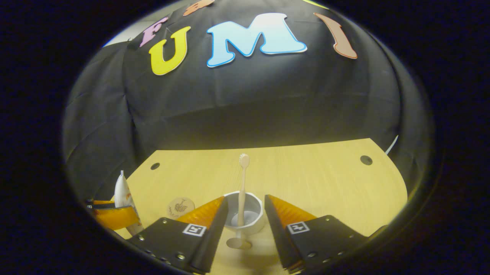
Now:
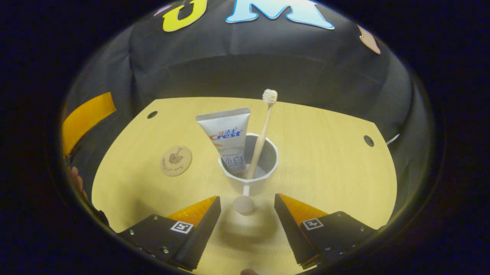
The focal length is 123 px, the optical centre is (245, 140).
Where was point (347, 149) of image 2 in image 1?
[344, 177]
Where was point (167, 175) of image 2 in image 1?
hidden
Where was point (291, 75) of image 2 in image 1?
[276, 118]
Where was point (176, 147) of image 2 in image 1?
[179, 198]
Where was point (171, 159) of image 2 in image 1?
[176, 208]
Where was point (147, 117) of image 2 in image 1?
[151, 168]
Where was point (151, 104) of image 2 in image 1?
[153, 155]
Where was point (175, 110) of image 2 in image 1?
[176, 162]
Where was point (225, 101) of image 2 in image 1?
[220, 152]
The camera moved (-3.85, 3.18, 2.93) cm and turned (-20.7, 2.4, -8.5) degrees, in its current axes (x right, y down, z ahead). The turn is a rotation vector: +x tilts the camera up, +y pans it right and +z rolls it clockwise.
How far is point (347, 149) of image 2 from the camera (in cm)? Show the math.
Match in image 1: (344, 177)
Lens distortion: too large to triangulate
Depth by eye ~ 25.9 cm
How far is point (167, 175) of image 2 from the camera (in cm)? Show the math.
Match in image 1: hidden, so can't triangulate
Depth by eye ~ 23.4 cm
